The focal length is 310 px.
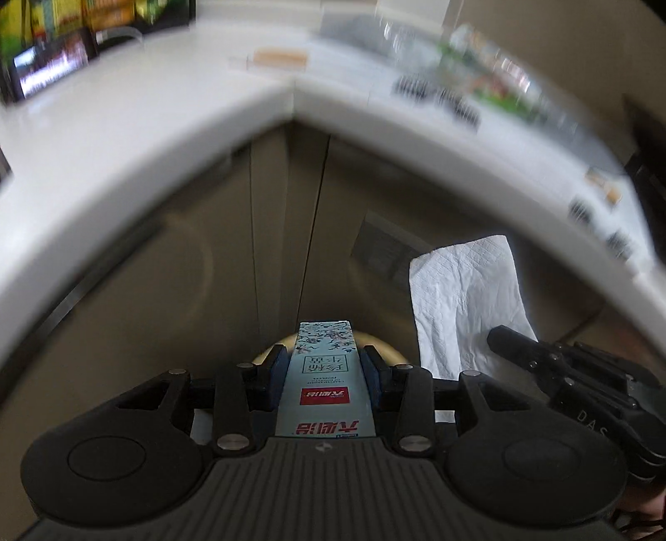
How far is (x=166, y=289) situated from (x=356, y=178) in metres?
0.219

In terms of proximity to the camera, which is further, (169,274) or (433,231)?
(433,231)

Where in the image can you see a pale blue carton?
(326, 375)

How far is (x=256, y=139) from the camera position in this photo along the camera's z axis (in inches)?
10.13

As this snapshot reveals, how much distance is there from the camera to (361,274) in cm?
42.4

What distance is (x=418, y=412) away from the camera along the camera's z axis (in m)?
0.070

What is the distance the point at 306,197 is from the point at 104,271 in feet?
0.841

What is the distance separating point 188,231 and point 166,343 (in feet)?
0.425

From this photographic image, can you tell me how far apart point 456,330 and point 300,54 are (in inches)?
10.86

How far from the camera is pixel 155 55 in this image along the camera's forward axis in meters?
0.290

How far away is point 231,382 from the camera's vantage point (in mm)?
85

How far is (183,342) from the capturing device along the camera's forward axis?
0.323m

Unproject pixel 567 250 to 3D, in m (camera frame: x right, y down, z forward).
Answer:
(0.213, -0.023, 0.212)

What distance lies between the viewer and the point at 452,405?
8.5 centimetres

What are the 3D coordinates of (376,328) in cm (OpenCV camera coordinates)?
(8.0, 8.5, 49.8)

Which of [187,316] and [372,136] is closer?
[372,136]

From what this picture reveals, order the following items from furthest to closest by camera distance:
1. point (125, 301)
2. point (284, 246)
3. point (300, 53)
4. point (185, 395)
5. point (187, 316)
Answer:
point (284, 246), point (187, 316), point (300, 53), point (125, 301), point (185, 395)

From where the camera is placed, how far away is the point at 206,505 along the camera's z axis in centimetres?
4.0

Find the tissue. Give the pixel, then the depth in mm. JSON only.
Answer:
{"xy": [466, 295], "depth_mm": 188}

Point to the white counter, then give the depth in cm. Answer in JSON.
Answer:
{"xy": [125, 137], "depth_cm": 15.7}
